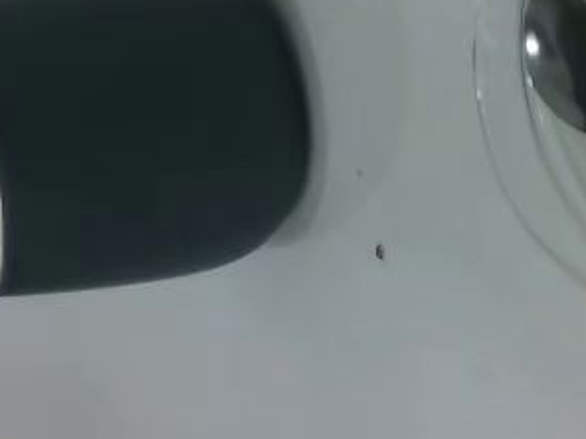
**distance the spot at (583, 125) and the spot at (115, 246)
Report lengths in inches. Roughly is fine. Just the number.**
6

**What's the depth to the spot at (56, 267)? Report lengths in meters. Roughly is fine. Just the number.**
0.31

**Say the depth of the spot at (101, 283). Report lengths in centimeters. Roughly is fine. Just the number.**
33

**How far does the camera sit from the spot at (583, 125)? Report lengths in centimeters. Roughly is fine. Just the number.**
21

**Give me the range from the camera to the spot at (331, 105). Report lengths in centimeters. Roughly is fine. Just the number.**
32

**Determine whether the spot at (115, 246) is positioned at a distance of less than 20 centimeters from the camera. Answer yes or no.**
no

